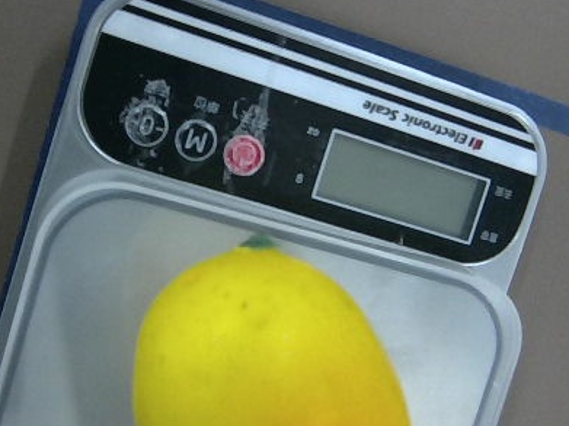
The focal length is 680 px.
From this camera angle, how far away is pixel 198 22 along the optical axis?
0.605 ft

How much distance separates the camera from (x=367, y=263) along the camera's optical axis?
20.4 cm

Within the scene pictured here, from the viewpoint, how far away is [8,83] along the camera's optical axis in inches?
7.40

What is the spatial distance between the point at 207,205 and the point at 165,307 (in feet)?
0.102

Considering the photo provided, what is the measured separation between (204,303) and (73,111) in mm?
63

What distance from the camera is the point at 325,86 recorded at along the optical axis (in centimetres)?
19.7

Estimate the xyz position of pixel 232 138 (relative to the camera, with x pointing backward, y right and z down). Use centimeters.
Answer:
(-19.1, -1.5, -2.1)

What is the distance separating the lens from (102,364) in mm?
189

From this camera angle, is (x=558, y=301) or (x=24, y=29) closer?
(x=24, y=29)

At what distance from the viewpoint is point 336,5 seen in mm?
212

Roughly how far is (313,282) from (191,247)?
1.40 inches

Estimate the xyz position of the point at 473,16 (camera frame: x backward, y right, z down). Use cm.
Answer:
(-22.5, 6.1, -6.4)

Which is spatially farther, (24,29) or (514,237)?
(514,237)

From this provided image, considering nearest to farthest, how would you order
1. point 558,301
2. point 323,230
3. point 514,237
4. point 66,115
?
point 66,115 → point 323,230 → point 514,237 → point 558,301

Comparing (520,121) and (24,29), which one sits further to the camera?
(520,121)

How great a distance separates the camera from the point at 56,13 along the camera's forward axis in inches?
7.43

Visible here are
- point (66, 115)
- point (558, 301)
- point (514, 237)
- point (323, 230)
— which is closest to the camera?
point (66, 115)

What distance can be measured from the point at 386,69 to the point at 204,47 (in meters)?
0.055

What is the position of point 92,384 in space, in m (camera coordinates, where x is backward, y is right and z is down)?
(-0.189, -0.054, 0.049)

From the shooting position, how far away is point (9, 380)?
0.183 meters

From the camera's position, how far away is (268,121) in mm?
193

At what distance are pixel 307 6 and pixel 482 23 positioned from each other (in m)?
0.060

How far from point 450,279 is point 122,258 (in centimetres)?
10.0
